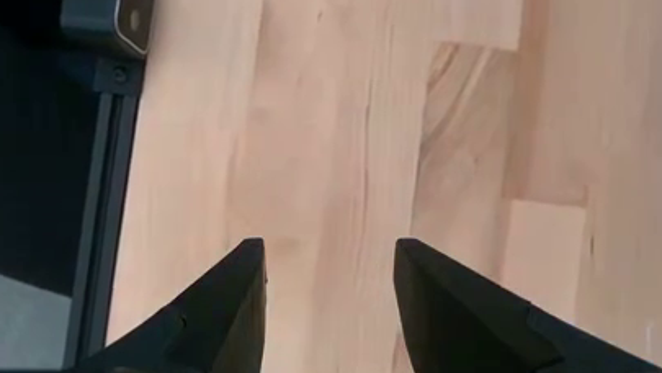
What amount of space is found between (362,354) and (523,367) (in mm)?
229

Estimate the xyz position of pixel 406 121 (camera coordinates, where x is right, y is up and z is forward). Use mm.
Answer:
(39, 34, 288)

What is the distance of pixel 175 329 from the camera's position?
0.07 meters

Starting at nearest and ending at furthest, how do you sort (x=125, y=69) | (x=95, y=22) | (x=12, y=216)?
(x=95, y=22)
(x=125, y=69)
(x=12, y=216)

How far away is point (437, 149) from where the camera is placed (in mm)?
289

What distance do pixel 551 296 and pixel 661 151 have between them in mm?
98

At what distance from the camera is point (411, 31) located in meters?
0.29

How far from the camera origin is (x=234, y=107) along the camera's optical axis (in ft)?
0.92

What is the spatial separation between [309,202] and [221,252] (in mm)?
53

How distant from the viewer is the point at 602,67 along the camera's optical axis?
29.7 cm

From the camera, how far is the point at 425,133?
289 mm

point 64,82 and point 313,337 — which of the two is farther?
point 64,82

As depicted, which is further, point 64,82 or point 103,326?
point 64,82

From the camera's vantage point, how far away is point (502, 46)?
292 millimetres

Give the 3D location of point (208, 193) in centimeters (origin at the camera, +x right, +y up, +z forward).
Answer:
(-6.5, -0.4, 27.9)

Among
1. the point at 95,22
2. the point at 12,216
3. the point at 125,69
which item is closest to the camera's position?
the point at 95,22

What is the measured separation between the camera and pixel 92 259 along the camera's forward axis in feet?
0.91

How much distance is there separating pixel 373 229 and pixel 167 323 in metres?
0.22

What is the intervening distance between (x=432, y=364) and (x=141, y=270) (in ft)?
0.71

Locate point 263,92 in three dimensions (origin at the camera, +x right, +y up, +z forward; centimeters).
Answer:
(-3.6, 5.0, 28.2)

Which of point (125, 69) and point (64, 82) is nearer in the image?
point (125, 69)

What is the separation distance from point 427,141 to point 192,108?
0.414 feet

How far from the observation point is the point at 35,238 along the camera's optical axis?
1.444 feet
